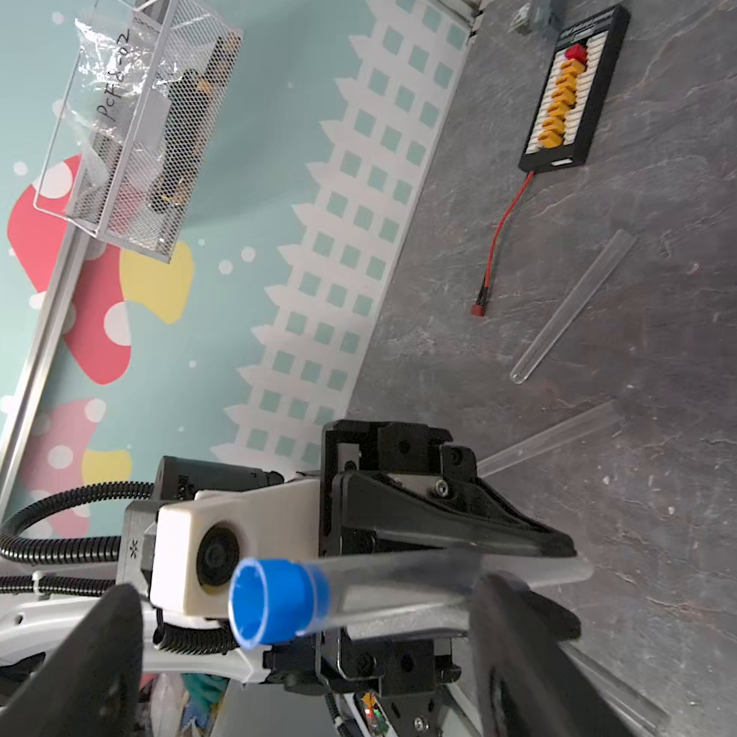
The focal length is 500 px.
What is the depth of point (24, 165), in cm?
60.9
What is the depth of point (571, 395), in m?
0.425
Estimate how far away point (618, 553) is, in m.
0.358
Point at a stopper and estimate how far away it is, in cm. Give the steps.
Pixel: (268, 606)
Endpoints: (230, 604), (330, 604)
Span in the image = 330 − 230 = 100 px
Real span ≈ 2.3 cm
Depth = focal length × real span ÷ span in the image = 500 × 2.3 ÷ 100 = 11.5 cm
